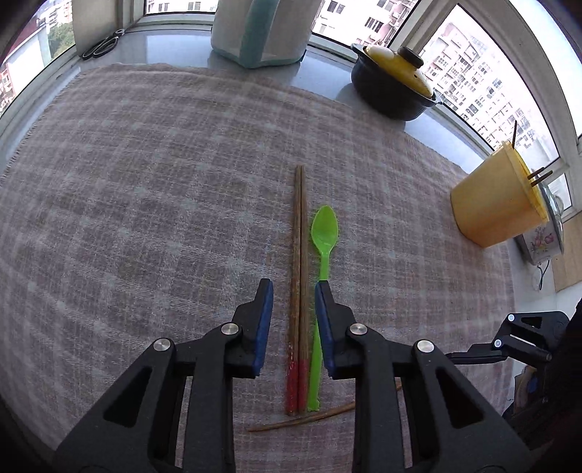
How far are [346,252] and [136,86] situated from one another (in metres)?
0.334

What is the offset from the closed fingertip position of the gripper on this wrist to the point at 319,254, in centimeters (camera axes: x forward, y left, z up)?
(5.6, -2.3, 1.4)

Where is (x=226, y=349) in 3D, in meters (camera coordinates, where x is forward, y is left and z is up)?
(0.069, 0.023, -0.042)

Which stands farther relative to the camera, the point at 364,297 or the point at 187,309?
the point at 364,297

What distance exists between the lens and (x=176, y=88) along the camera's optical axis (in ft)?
0.707

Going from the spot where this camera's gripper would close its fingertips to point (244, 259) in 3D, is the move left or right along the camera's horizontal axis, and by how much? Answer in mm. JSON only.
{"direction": "left", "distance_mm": 36}

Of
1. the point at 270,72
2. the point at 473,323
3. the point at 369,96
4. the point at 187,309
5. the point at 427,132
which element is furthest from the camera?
the point at 427,132

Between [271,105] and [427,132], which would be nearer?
[271,105]

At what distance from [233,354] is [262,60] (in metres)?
0.342

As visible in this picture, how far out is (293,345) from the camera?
5.93 inches

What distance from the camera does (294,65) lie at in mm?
315

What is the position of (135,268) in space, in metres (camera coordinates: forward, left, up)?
(0.137, 0.118, -0.029)

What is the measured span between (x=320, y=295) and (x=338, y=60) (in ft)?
1.639

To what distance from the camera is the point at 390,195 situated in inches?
9.61

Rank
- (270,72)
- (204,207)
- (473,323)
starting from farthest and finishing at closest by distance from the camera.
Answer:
(270,72)
(473,323)
(204,207)

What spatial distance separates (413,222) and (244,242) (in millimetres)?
195

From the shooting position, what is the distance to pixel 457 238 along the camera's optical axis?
0.263 metres

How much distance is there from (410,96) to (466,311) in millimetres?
323

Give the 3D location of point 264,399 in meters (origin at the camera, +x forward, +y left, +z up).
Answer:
(0.130, 0.020, -0.125)

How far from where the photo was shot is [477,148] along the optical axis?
0.499 metres

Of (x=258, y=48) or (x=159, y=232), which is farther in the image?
(x=258, y=48)

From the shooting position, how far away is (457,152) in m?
0.399

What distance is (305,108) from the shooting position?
0.260 meters

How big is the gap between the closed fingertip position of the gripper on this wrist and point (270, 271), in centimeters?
4.3

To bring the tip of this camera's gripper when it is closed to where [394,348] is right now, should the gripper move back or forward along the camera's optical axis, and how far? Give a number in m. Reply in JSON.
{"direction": "back", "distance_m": 0.063}

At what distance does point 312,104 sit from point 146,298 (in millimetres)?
292

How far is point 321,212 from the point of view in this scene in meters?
0.195
